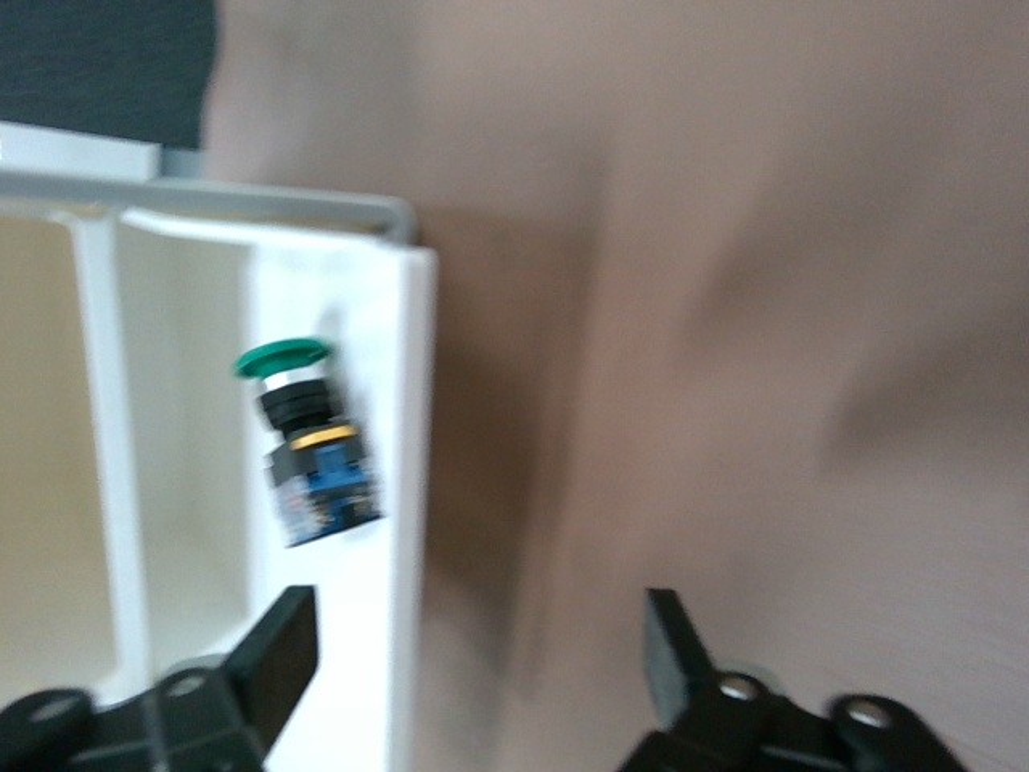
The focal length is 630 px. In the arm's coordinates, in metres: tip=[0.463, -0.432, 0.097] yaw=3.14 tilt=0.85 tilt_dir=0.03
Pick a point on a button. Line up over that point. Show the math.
Button: pixel (309, 443)
Going straight down, the gripper lands at: (695, 537)
Gap right in the picture: about -0.119 m
Gap up in the picture: about 0.033 m
Picture right, in the arm's axes = (cos(yaw), sin(yaw)) = (cos(3.14), sin(3.14)) = (-1.000, 0.002)
Picture up, in the arm's axes = (-sin(yaw), cos(yaw)) = (-0.002, -1.000)
Move = gap right * picture right + gap up * picture up = -0.119 * (-1.000, 0.002) + 0.033 * (-0.002, -1.000) = (0.119, -0.033) m
Target = tip + move = (0.463, -0.432) + (0.119, -0.033) = (0.582, -0.465) m
Distance to move = sqrt(0.119^2 + (-0.033)^2) = 0.123 m
Lined up to begin with (within 0.02 m)? 0.123 >= 0.02, so no
